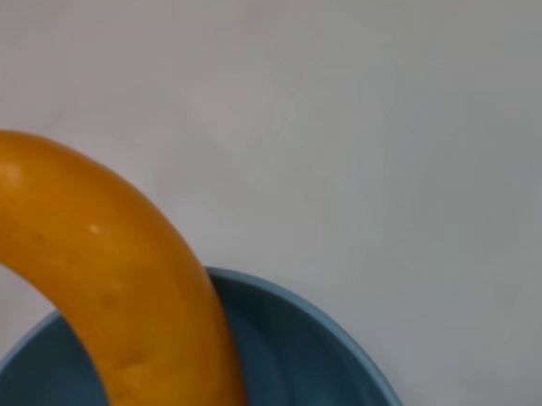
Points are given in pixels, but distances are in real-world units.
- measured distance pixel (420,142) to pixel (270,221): 7.6 centimetres
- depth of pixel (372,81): 27.6 centimetres
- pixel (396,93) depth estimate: 26.9 centimetres
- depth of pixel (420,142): 25.5 centimetres
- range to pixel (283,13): 31.0 centimetres
